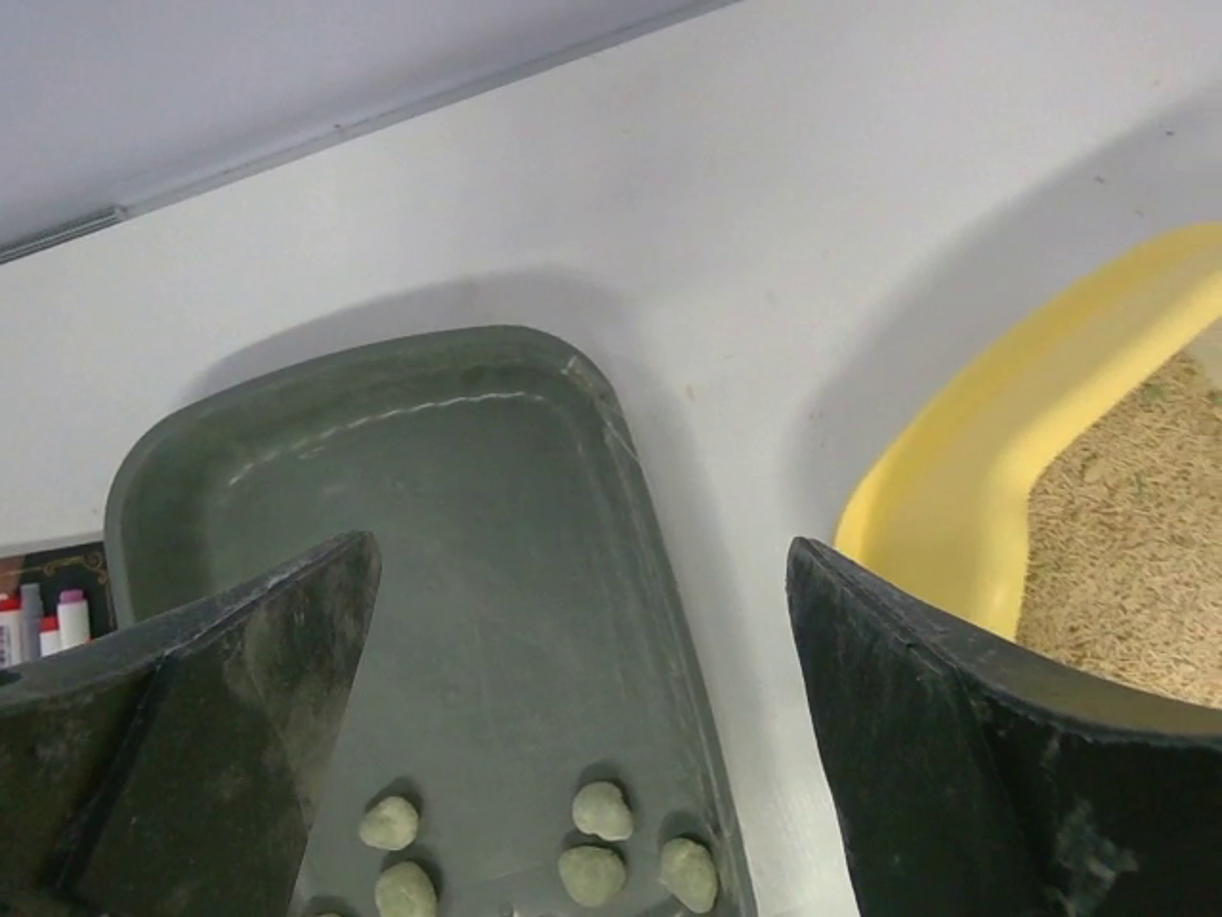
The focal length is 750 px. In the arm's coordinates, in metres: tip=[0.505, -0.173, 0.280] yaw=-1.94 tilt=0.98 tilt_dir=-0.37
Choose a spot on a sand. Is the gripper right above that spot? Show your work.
Sand: pixel (1121, 602)
Where the gripper would land: (616, 549)
Gap right in the picture ≈ 0.261 m
Gap up in the picture ≈ -0.027 m
Picture right, in the arm's axes = (cos(yaw), sin(yaw)) = (cos(-1.94), sin(-1.94)) = (-0.361, -0.933)
Picture up, in the arm's axes = (-sin(yaw), cos(yaw)) = (0.933, -0.361)
Move = gap right * picture right + gap up * picture up = 0.261 * (-0.361, -0.933) + (-0.027) * (0.933, -0.361) = (-0.119, -0.234) m
New position = tip + move = (0.505, -0.173) + (-0.119, -0.234) = (0.386, -0.407) m
Length of the move = sqrt((-0.119)^2 + (-0.234)^2) = 0.263 m
Lined up (within 0.02 m)? 0.263 >= 0.02, so no
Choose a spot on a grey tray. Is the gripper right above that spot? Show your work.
Grey tray: pixel (527, 667)
Where the gripper would land: (616, 549)
Gap right in the picture ≈ -0.048 m
Gap up in the picture ≈ -0.065 m
Picture right, in the arm's axes = (cos(yaw), sin(yaw)) = (cos(-1.94), sin(-1.94)) = (-0.361, -0.933)
Picture up, in the arm's axes = (-sin(yaw), cos(yaw)) = (0.933, -0.361)
Move = gap right * picture right + gap up * picture up = -0.048 * (-0.361, -0.933) + (-0.065) * (0.933, -0.361) = (-0.043, 0.068) m
New position = tip + move = (0.505, -0.173) + (-0.043, 0.068) = (0.462, -0.105) m
Length of the move = sqrt((-0.043)^2 + 0.068^2) = 0.080 m
Lined up (within 0.02 m)? 0.080 >= 0.02, so no
